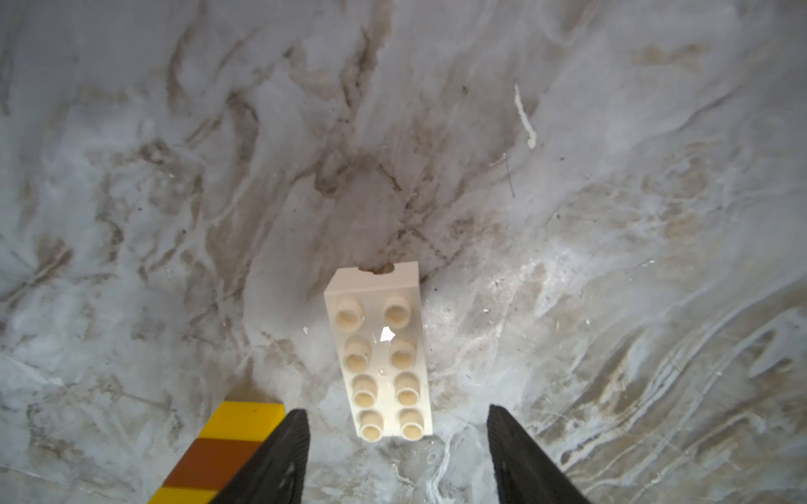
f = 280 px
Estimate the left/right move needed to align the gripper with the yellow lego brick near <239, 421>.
It comes to 7.4 centimetres to the left.
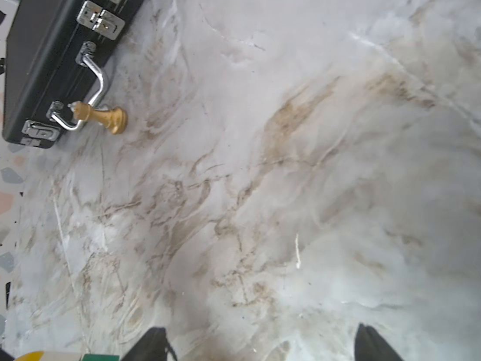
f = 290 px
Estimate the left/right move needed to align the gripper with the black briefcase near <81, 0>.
It comes to 18.9 centimetres to the left.
